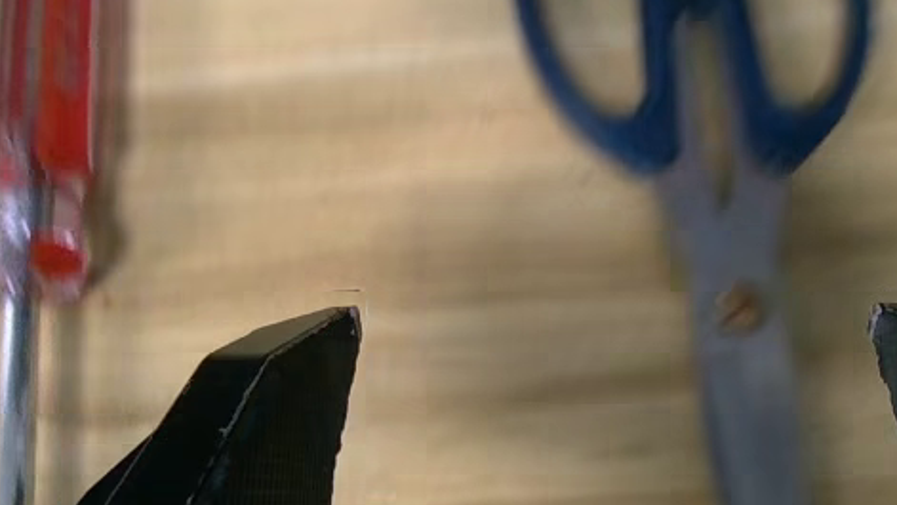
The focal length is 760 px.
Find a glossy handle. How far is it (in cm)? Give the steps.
Location: (783, 128)
Endpoints: (718, 21), (868, 14)
Size in the image = √((868 - 718)² + (21 - 14)²) = 150 px
Actual size ≈ 3.4 cm
Distance = focal length · actual size / size in the image = 760 · 3.4 / 150 = 17.2 cm
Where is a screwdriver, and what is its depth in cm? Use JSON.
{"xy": [29, 136], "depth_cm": 15.6}
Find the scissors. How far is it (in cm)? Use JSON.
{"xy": [728, 237], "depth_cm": 15.5}
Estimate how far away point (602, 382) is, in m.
0.150
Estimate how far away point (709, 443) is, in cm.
14.5
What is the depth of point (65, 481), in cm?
14.5
